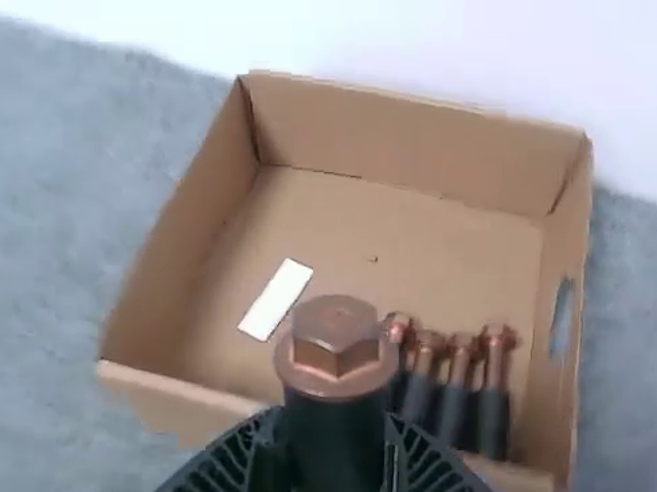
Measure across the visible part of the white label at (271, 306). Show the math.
Real size ≈ 5.1 cm
Endpoints: (250, 336), (302, 264)
Size in the image = sqrt((302 - 250)^2 + (336 - 264)^2) = 89 px
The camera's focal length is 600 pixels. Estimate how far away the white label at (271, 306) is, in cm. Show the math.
Depth = focal length * real size / size in the image = 600 * 5.1 / 89 = 34.4 cm
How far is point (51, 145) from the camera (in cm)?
38.3
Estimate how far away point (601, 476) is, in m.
0.300
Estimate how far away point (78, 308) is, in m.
0.327
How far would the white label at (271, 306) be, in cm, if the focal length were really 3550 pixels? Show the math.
Depth = focal length * real size / size in the image = 3550 * 5.1 / 89 = 203.4 cm
